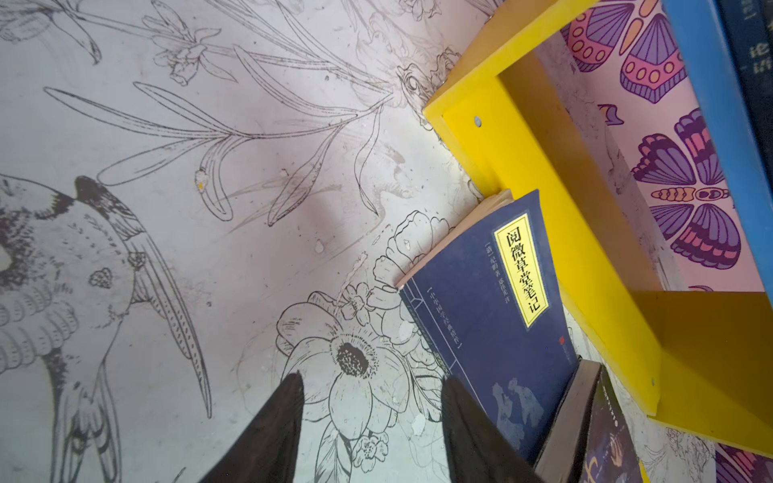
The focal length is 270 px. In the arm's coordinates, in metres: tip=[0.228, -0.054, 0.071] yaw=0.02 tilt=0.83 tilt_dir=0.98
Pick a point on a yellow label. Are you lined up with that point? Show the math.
Yellow label: pixel (513, 237)
Going straight down, the gripper lands at: (304, 356)
Error right in the image ≈ 0.156 m
Error up in the image ≈ 0.070 m
Image right, in the arm's axes = (cos(yaw), sin(yaw)) = (cos(0.02), sin(0.02)) = (1.000, 0.020)
Image up, in the arm's axes = (-sin(yaw), cos(yaw)) = (-0.020, 1.000)
Move = error right * image right + error up * image up = 0.156 * (1.000, 0.020) + 0.070 * (-0.020, 1.000) = (0.155, 0.073) m
Goal = tip + move = (0.228, -0.054) + (0.155, 0.073) = (0.383, 0.019) m
Length of the move = sqrt(0.155^2 + 0.073^2) = 0.171 m
Lined up (within 0.02 m)? 0.171 >= 0.02, so no
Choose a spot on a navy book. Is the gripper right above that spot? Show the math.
Navy book: pixel (481, 297)
Going straight down, the gripper lands at: (304, 356)
Error right in the image ≈ 0.136 m
Error up in the image ≈ 0.026 m
Image right, in the arm's axes = (cos(yaw), sin(yaw)) = (cos(0.02), sin(0.02)) = (1.000, 0.020)
Image up, in the arm's axes = (-sin(yaw), cos(yaw)) = (-0.020, 1.000)
Move = error right * image right + error up * image up = 0.136 * (1.000, 0.020) + 0.026 * (-0.020, 1.000) = (0.135, 0.029) m
Goal = tip + move = (0.228, -0.054) + (0.135, 0.029) = (0.363, -0.025) m
Length of the move = sqrt(0.135^2 + 0.029^2) = 0.138 m
Lined up (within 0.02 m)? 0.138 >= 0.02, so no
